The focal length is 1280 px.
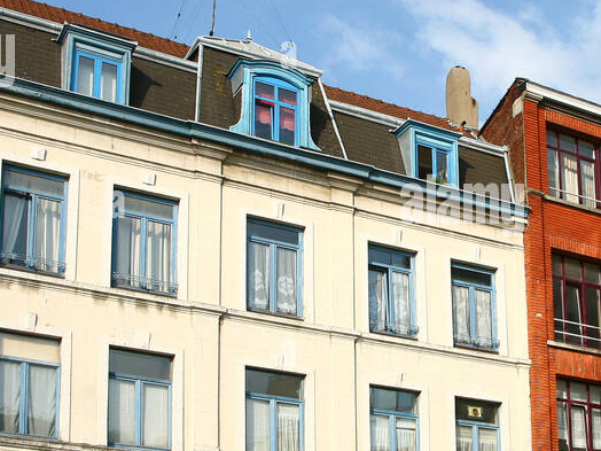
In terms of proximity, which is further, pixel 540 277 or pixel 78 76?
pixel 540 277

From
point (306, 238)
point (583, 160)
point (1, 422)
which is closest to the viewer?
point (1, 422)

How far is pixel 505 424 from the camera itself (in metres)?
31.2

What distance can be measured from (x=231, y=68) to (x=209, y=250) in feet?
16.1

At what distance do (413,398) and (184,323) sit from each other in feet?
20.1

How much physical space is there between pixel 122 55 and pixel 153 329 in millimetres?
6037

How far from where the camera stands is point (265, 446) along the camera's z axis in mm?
27699

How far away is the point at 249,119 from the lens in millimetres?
29419

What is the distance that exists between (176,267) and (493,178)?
10037mm

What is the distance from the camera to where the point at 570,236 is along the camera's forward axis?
33.8 m

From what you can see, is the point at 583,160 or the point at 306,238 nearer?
the point at 306,238

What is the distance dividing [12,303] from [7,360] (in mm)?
1116

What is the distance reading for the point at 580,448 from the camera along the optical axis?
3236 cm

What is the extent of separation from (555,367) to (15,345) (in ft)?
45.1

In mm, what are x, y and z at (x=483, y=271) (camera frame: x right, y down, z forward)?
(4673, 1169, 32400)

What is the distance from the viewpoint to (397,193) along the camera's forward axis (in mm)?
31154

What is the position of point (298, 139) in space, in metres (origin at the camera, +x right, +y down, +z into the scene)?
(-0.02, -1.99, 29.91)

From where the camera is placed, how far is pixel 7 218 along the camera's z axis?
86.4 ft

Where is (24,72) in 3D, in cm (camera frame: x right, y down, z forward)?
(-560, -312, 2723)

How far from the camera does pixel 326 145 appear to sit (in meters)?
30.7

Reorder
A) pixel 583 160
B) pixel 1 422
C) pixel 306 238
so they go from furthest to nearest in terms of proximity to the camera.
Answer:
pixel 583 160 > pixel 306 238 > pixel 1 422

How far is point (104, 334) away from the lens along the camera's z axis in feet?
86.8

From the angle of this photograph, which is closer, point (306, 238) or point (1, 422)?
point (1, 422)
